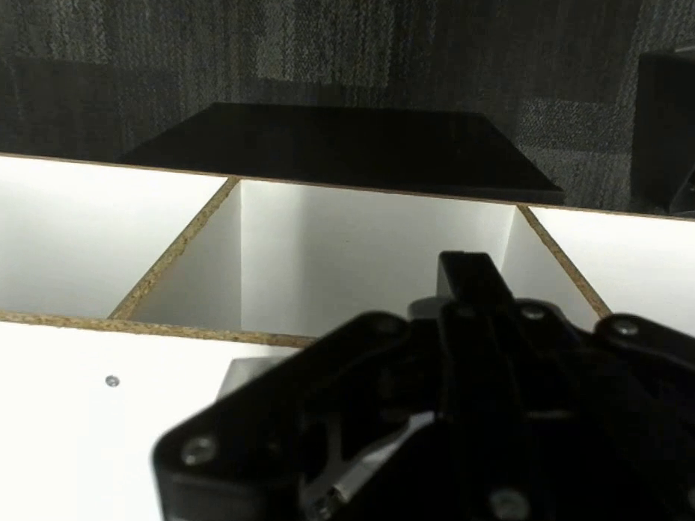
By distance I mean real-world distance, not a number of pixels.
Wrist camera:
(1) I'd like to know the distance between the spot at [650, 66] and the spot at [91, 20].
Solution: 981 mm
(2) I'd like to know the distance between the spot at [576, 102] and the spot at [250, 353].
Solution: 915 mm
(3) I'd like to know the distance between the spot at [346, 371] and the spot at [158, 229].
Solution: 537 mm
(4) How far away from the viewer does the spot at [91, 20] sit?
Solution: 992 mm
